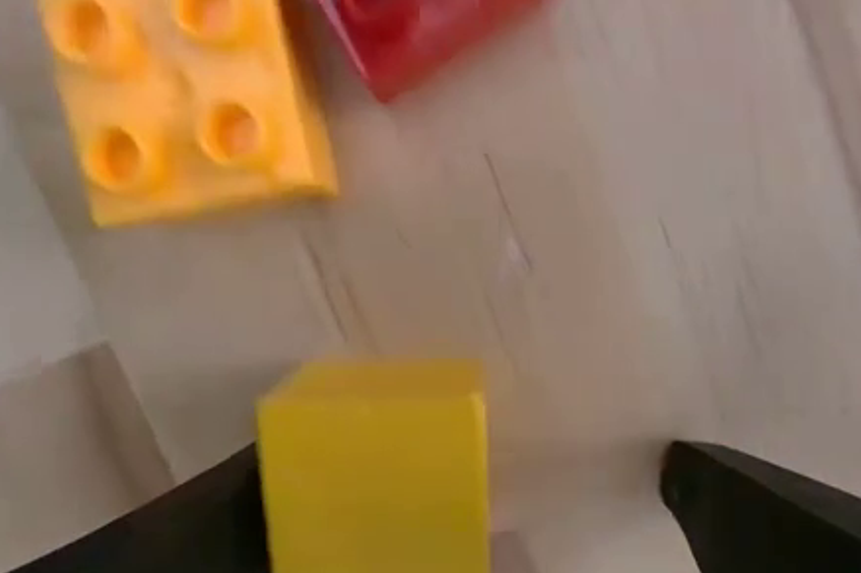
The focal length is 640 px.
the yellow cube @ column 369, row 422 left or right of hand ... left
Cam view up-or-down from the gripper's centerline for the yellow cube @ column 369, row 422 ... up
